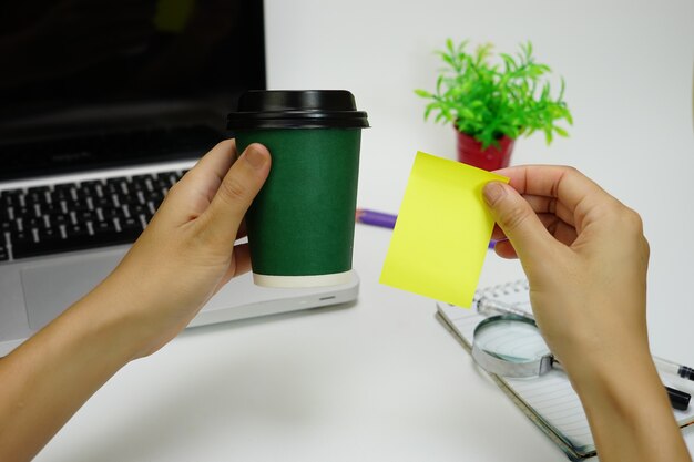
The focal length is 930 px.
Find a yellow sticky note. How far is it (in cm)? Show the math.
Location: (440, 232)
Endpoints: (429, 296), (453, 161)
Apparent size = √((453 − 429)² + (296 − 161)²) = 137 px
Physical size ≈ 8.7 cm
Depth = focal length × physical size ÷ apparent size = 930 × 8.7 ÷ 137 = 59.1 cm
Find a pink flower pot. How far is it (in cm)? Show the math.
Location: (486, 155)
Endpoints: (458, 149), (510, 156)
Apparent size = √((510 − 458)² + (156 − 149)²) = 52 px
Physical size ≈ 5.1 cm
Depth = focal length × physical size ÷ apparent size = 930 × 5.1 ÷ 52 = 91.2 cm
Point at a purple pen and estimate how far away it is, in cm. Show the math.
Location: (385, 221)
Endpoints: (356, 214), (495, 244)
Apparent size = √((495 − 356)² + (244 − 214)²) = 142 px
Physical size ≈ 13.0 cm
Depth = focal length × physical size ÷ apparent size = 930 × 13.0 ÷ 142 = 85.1 cm
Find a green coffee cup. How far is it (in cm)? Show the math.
Location: (303, 183)
Endpoints: (300, 92), (305, 285)
Apparent size = √((305 − 300)² + (285 − 92)²) = 193 px
Physical size ≈ 11.5 cm
Depth = focal length × physical size ÷ apparent size = 930 × 11.5 ÷ 193 = 55.4 cm
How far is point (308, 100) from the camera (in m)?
0.54
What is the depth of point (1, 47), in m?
0.77
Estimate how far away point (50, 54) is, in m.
0.79
